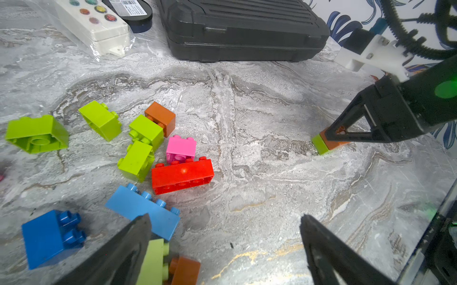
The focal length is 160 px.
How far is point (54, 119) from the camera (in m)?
0.16
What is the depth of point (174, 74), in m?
0.28
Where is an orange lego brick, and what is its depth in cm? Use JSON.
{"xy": [157, 113], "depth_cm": 19.5}
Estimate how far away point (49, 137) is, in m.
0.17
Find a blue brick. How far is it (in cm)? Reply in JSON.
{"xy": [131, 203], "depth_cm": 14.4}
